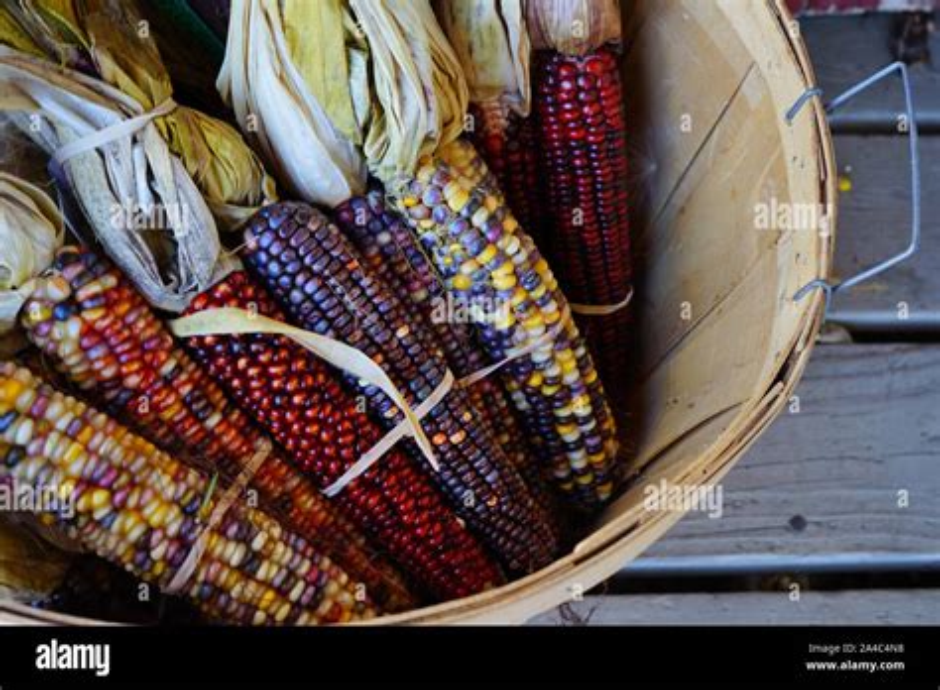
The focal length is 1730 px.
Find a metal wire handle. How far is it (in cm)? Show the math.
Location: (913, 177)
Opposite edges: (827, 314), (877, 72)
Size in pixels = √((877 − 827)² + (314 − 72)²) = 247 px
True size ≈ 9.1 cm
Distance from the camera = focal length × true size / size in pixels = 1730 × 9.1 / 247 = 63.7 cm
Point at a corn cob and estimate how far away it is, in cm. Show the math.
Location: (177, 399)
Opposite edges: (42, 280), (407, 605)
Size in pixels = √((407 − 42)² + (605 − 280)²) = 489 px
True size ≈ 17.4 cm
Distance from the camera = focal length × true size / size in pixels = 1730 × 17.4 / 489 = 61.6 cm
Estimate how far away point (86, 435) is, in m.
0.595
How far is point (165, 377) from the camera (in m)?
0.618
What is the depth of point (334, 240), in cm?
62.9
